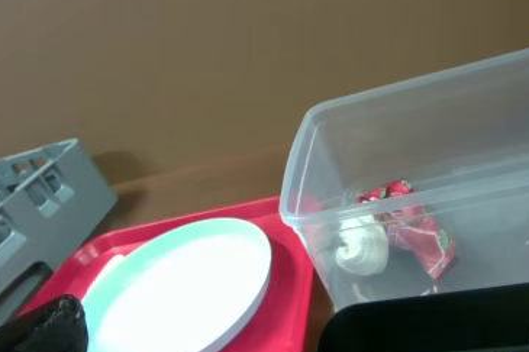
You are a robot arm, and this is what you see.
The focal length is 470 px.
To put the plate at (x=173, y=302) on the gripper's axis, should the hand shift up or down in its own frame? down
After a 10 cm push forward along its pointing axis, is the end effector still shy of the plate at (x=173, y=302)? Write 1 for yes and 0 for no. 1
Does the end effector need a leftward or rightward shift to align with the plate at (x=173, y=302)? left
